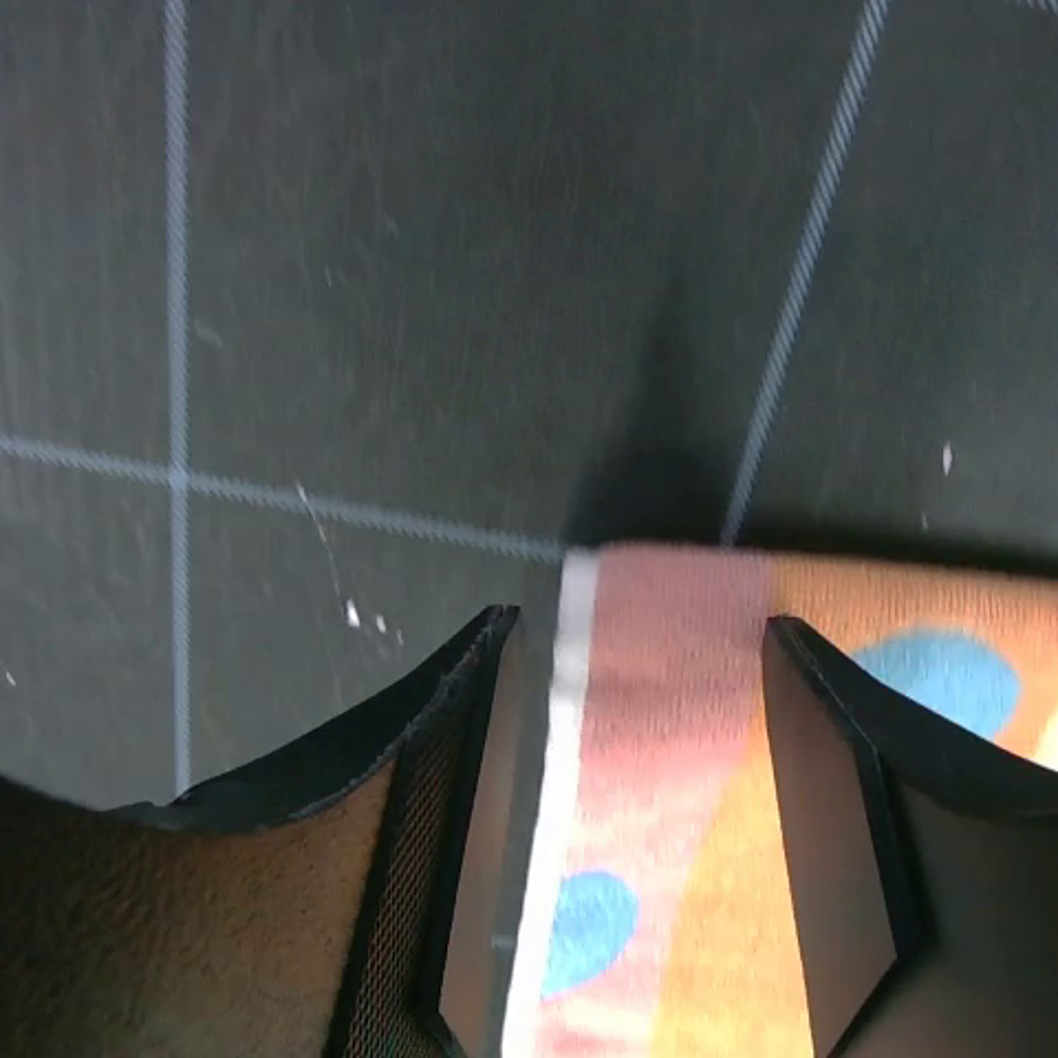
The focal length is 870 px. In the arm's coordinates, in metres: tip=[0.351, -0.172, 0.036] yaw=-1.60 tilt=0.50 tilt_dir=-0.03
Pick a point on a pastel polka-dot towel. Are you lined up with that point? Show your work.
Pastel polka-dot towel: pixel (655, 942)
Going straight down, the gripper lands at: (642, 610)
Error right in the image ~ 0.003 m
Error up in the image ~ -0.087 m
Image right, in the arm's axes = (cos(yaw), sin(yaw)) = (cos(-1.60), sin(-1.60)) = (-0.029, -1.000)
Image up, in the arm's axes = (-sin(yaw), cos(yaw)) = (1.000, -0.029)
Move = error right * image right + error up * image up = 0.003 * (-0.029, -1.000) + (-0.087) * (1.000, -0.029) = (-0.087, 0.000) m
New position = tip + move = (0.351, -0.172) + (-0.087, 0.000) = (0.264, -0.172) m
Length of the move = sqrt((-0.087)**2 + 0.000**2) = 0.087 m
Lined up (within 0.02 m)? 0.087 >= 0.02, so no
